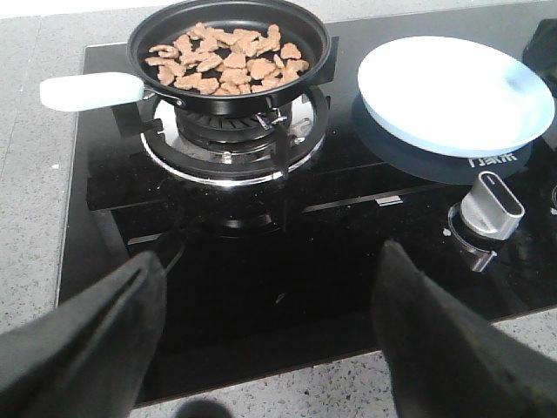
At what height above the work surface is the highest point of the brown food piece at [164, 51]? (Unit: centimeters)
7.5 cm
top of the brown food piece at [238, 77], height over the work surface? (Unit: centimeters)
7.8 cm
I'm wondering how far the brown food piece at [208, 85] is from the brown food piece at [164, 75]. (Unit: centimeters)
4.2 cm
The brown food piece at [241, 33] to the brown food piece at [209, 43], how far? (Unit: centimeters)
4.1 cm
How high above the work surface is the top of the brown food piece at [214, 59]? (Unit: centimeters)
7.8 cm
